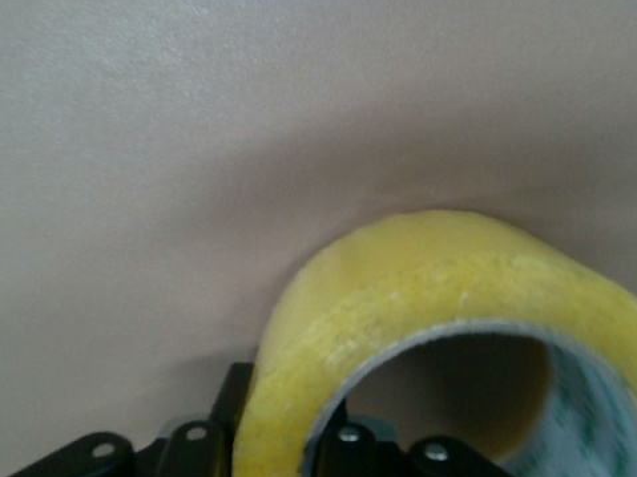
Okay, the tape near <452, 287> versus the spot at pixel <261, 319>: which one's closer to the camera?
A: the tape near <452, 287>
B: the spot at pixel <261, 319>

A

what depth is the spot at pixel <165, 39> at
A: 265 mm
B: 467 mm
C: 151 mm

C

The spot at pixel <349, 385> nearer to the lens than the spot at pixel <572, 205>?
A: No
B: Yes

B

